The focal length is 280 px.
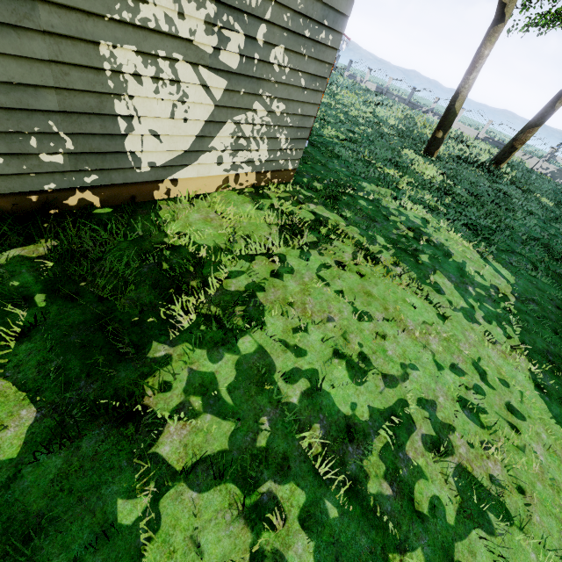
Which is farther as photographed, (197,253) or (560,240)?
(560,240)

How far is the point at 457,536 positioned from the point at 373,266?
4066 millimetres

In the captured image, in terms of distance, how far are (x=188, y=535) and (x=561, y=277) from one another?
37.2ft

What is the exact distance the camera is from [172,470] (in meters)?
2.36

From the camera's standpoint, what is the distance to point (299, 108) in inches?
237

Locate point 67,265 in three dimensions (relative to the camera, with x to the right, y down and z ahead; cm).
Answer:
(-267, -19, 350)

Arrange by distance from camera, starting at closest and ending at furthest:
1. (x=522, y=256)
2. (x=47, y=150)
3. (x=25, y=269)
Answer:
(x=25, y=269)
(x=47, y=150)
(x=522, y=256)

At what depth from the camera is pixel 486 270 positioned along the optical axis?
23.7ft

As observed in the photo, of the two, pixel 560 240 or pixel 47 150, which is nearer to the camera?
pixel 47 150

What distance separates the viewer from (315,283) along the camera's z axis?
4734mm

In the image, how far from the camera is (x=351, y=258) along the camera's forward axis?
18.5 feet

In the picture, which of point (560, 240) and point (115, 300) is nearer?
point (115, 300)

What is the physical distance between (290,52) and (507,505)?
7.15m

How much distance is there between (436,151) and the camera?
15.7 metres

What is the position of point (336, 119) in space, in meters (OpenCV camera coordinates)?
(3.09, -8.92, 15.55)

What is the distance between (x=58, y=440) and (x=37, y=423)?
0.24 meters

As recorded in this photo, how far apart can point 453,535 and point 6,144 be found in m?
6.26

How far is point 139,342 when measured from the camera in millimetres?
3066

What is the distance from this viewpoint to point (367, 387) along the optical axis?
3.54 metres

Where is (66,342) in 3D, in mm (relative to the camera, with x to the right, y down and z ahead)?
(-2168, 625, 2838)

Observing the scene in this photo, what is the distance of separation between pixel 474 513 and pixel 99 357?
4.07 meters

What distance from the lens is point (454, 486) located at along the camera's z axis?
291 cm

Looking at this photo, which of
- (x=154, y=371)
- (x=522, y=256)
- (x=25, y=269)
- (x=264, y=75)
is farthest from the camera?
(x=522, y=256)
